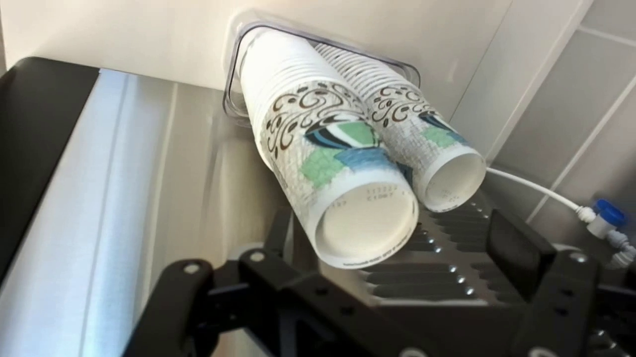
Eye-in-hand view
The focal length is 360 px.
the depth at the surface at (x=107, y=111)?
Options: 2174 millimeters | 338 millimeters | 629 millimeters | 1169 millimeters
338 millimeters
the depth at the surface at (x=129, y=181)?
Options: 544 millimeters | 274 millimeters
274 millimeters
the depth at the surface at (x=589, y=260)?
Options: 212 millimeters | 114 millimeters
114 millimeters
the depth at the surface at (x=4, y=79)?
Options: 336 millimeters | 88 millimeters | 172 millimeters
336 millimeters
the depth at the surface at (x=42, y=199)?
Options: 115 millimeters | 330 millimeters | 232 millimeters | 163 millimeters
232 millimeters
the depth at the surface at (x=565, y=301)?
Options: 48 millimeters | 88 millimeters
88 millimeters
